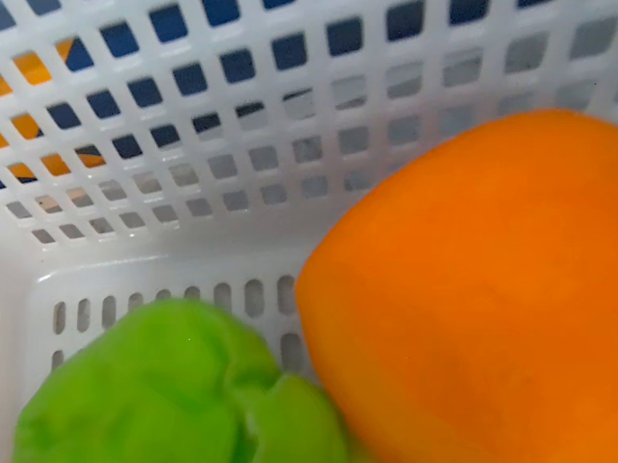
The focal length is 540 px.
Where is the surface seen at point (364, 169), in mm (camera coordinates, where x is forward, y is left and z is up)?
(150, -12, 14)

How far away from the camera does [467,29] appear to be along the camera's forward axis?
0.396 ft

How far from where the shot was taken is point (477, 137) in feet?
0.381

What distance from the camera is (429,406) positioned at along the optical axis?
10.3cm

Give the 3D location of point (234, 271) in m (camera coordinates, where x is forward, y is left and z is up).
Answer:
(0.166, 0.023, -0.011)

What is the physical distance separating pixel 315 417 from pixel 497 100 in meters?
0.075

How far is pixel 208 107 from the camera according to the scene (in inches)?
4.99

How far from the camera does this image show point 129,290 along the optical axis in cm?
16.6

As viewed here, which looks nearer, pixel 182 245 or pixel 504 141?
pixel 504 141

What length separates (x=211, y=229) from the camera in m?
0.162

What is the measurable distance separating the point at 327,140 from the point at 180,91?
0.037 m

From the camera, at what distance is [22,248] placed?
15.7cm

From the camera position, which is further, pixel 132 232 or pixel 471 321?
pixel 132 232

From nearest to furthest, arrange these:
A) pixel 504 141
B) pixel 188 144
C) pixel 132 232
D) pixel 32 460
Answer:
pixel 32 460 → pixel 504 141 → pixel 188 144 → pixel 132 232

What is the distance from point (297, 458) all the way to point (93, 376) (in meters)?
0.041

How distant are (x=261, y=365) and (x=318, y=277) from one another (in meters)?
0.020

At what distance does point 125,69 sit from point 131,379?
6.2 cm

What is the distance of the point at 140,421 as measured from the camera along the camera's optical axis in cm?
9.2

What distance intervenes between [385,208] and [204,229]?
0.067 meters

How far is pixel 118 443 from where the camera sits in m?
0.090

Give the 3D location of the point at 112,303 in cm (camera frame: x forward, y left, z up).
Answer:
(16.8, 6.4, -2.2)

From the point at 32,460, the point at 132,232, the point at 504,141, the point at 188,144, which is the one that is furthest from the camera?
the point at 132,232

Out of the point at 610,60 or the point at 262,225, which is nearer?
the point at 610,60
